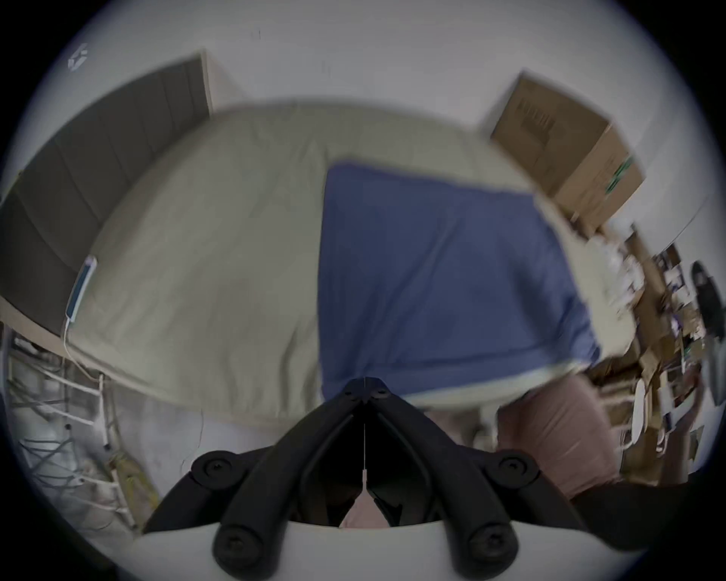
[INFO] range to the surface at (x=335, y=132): 46.0 centimeters
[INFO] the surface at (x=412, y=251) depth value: 31.7 centimeters
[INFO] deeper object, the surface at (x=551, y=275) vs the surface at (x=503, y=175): the surface at (x=503, y=175)
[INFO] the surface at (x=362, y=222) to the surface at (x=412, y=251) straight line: 8.9 centimeters
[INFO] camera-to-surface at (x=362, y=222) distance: 32.6 centimeters
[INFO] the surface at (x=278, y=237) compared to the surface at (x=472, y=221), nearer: the surface at (x=278, y=237)
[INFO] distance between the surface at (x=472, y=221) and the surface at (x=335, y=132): 40.6 centimeters
